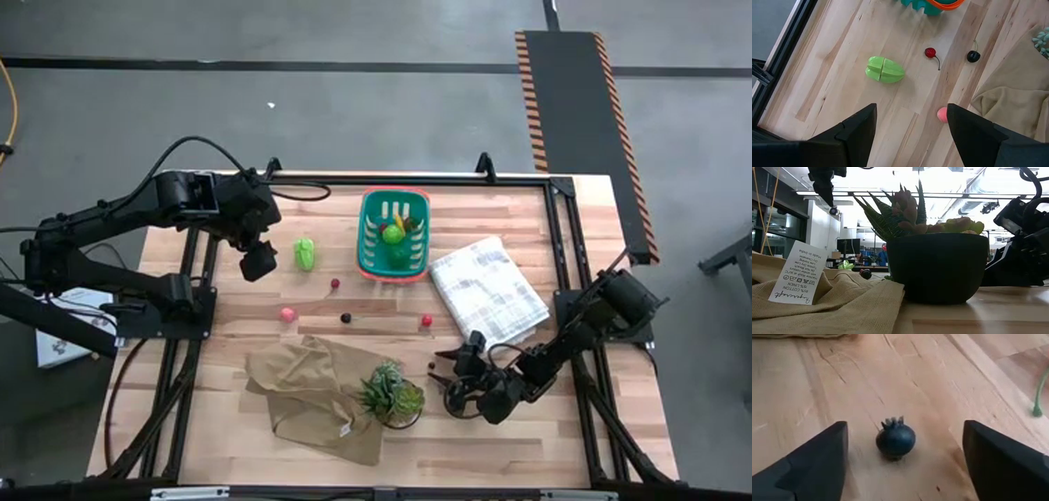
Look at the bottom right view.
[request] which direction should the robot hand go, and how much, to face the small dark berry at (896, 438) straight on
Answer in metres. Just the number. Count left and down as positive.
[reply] +0.005, +0.001
